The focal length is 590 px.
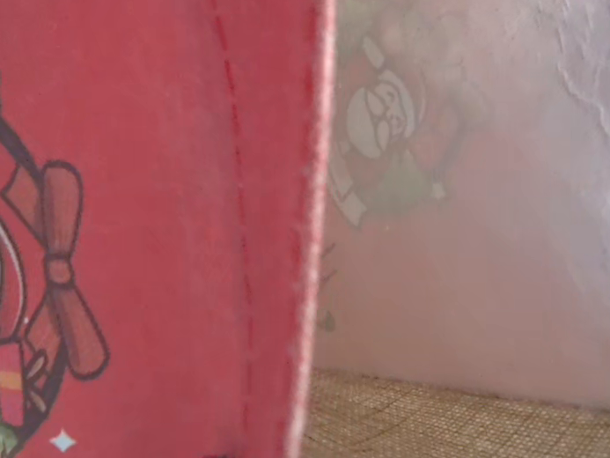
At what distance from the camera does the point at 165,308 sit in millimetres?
91

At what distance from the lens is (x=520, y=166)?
9.55 inches

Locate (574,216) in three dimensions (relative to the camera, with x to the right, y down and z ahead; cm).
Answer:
(9.8, -0.6, 23.7)

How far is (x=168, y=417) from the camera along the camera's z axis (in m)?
0.095

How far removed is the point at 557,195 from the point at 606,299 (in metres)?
0.038

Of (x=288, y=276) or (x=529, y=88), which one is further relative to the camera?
(x=529, y=88)

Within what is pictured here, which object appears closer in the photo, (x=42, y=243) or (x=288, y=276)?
(x=288, y=276)

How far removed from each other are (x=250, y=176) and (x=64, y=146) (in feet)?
0.179

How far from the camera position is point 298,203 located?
0.221 feet

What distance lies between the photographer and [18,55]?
0.385ft

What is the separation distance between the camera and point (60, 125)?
10.9cm

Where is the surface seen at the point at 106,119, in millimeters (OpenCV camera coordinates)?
(-34, -18, 95)

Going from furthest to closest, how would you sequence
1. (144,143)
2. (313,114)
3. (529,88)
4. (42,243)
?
(529,88)
(42,243)
(144,143)
(313,114)

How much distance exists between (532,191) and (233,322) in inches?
7.46

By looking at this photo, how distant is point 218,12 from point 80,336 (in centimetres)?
7.4

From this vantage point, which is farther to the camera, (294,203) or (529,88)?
(529,88)

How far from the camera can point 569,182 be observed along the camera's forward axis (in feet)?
0.774

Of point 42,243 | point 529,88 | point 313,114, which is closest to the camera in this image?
point 313,114

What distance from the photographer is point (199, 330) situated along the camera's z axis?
8.6 centimetres

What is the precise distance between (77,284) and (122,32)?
51 millimetres

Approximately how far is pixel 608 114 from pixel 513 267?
6.3cm

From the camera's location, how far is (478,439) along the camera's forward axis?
0.782 ft

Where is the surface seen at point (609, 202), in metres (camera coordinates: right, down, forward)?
(0.108, -0.011, 0.231)
